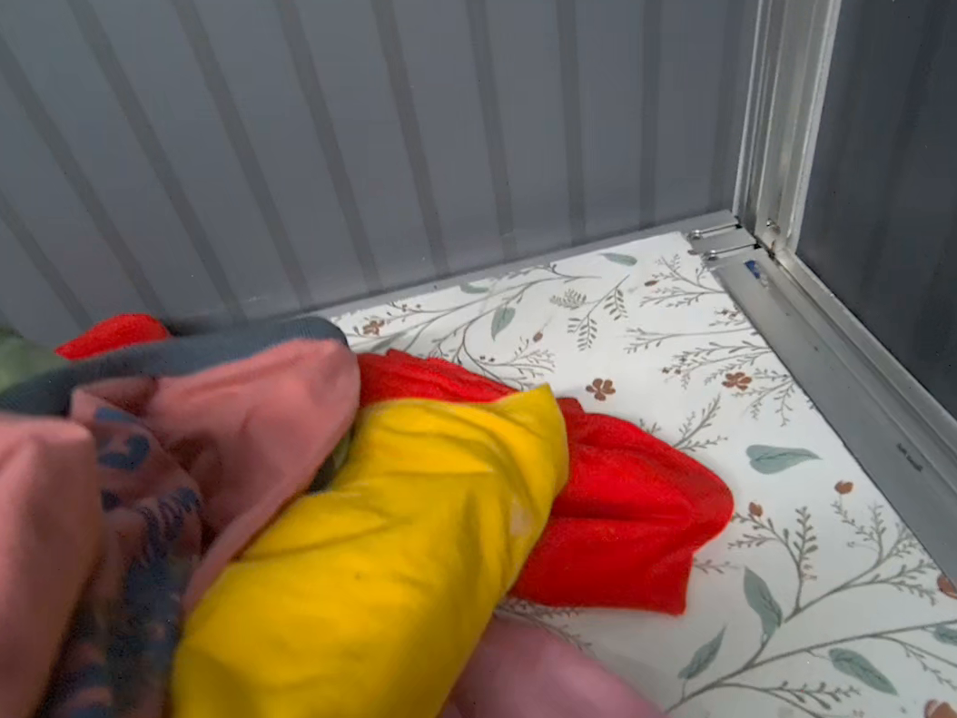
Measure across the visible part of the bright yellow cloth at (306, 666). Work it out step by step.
True span ~ 7.0 cm
Edges: (186, 625), (439, 713)
Span in pixels = sqrt((439 - 186)**2 + (713 - 625)**2) = 268 px
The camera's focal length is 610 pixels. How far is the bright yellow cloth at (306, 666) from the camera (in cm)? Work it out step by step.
Depth = focal length * true span / span in pixels = 610 * 7.0 / 268 = 15.9 cm
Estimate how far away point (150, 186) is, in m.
0.42
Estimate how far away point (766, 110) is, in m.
0.44
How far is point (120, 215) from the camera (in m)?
0.43
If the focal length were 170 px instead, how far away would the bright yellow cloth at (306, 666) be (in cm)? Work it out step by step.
Depth = focal length * true span / span in pixels = 170 * 7.0 / 268 = 4.4 cm
